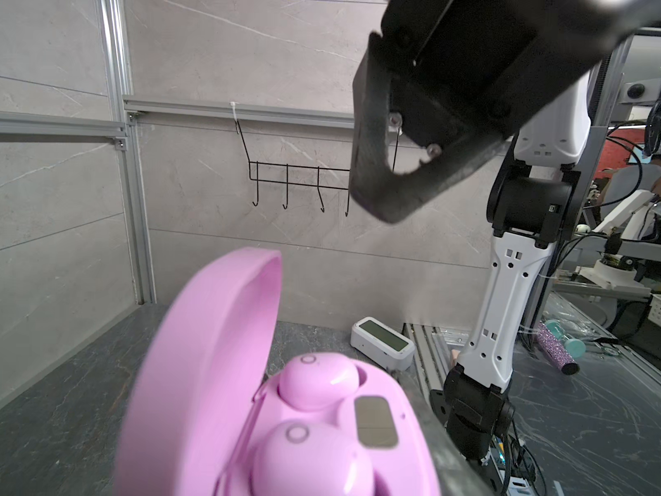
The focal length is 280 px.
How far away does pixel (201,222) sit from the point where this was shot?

approx. 733 millimetres

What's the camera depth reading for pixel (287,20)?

approx. 566 millimetres

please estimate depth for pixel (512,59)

approx. 96 millimetres

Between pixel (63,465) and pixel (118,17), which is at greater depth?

pixel (118,17)

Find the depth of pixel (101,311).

approx. 670 millimetres

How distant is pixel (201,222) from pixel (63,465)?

approx. 480 millimetres

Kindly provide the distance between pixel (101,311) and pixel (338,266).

approx. 577 millimetres

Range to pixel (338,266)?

approx. 732 millimetres

